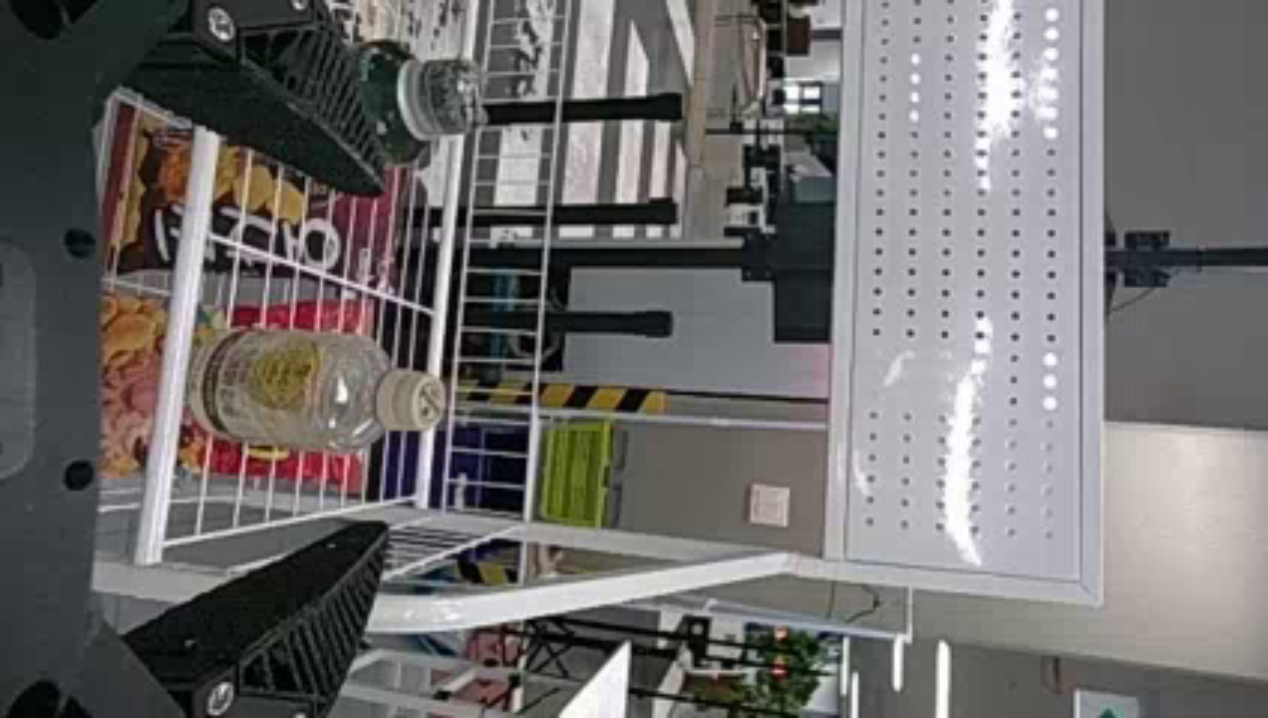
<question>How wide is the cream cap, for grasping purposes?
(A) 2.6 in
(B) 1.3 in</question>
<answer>B</answer>
